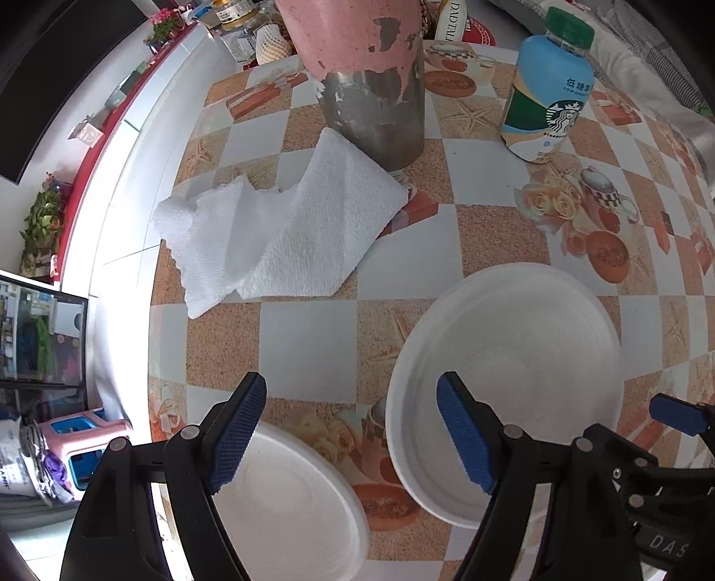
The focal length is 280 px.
Can you tell how far the larger-looking plate is from the camera (millimeters)? It may not be in the frame, in which case answer "N/A".
144
Locate a crumpled paper towel and estimate the distance from the camera (millimeters). It may not be in the frame, in which case answer "N/A".
column 286, row 236, 142 mm
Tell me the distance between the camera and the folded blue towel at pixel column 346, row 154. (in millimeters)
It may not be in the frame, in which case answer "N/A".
N/A
Where in the image do you see the pink-and-steel tumbler, and how far from the camera (in millimeters)? It may not be in the frame, in which case answer "N/A".
column 370, row 80, 103 mm
